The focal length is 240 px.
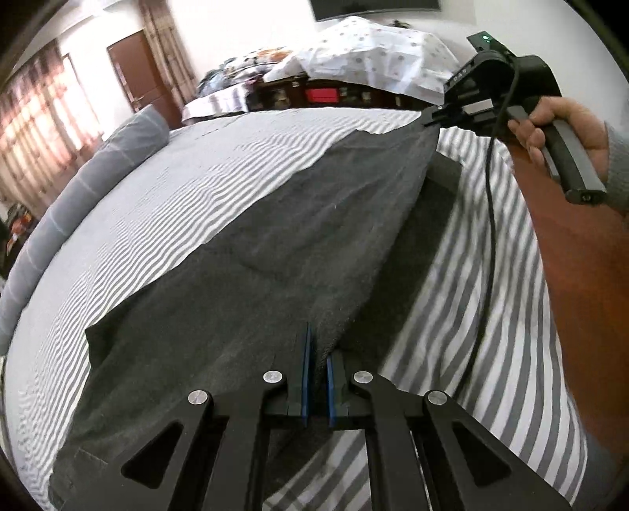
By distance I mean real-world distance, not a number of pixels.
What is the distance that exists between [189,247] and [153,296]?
80mm

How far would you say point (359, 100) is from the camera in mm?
1281

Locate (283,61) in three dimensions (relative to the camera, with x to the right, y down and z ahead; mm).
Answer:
(-224, -1426, 1229)

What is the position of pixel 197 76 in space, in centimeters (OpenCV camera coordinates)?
(-172.2, -277.2, 241.6)

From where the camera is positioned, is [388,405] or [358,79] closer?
[388,405]

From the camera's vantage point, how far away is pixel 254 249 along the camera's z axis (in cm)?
22.9

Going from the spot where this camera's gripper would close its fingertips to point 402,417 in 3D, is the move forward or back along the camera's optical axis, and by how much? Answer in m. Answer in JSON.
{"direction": "back", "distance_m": 0.075}

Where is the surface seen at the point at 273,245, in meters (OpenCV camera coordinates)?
(-0.040, -0.020, 0.228)

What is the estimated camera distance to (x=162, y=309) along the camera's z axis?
0.677ft

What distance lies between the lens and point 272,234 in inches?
9.41

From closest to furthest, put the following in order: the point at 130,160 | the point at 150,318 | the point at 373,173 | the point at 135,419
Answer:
1. the point at 135,419
2. the point at 150,318
3. the point at 373,173
4. the point at 130,160

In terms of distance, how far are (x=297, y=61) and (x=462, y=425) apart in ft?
5.845

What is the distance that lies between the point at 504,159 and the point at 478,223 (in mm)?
213

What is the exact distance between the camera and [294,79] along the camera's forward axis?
132.4 cm

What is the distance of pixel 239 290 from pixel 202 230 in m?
0.134

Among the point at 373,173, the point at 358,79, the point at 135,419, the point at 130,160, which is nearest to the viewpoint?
the point at 135,419

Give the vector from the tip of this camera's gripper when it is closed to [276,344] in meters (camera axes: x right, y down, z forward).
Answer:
(-0.027, 0.021, 0.031)

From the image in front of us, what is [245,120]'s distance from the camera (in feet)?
2.177

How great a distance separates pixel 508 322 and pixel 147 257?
41.8 centimetres

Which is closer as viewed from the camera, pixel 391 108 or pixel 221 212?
pixel 221 212

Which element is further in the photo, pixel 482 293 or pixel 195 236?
pixel 195 236

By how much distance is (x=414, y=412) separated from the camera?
61 millimetres

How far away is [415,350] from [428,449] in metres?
0.103

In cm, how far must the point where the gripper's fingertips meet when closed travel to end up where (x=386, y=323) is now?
6.4

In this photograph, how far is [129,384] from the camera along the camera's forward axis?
0.159 m

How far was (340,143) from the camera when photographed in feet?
1.140

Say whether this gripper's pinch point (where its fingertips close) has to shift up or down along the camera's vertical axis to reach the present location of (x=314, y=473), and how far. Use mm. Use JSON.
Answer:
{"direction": "down", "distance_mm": 93}
